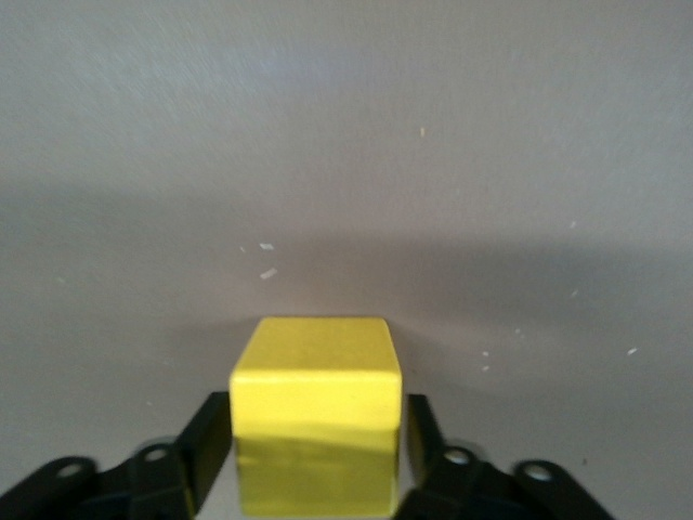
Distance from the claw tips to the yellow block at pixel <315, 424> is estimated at 1.8 inches.
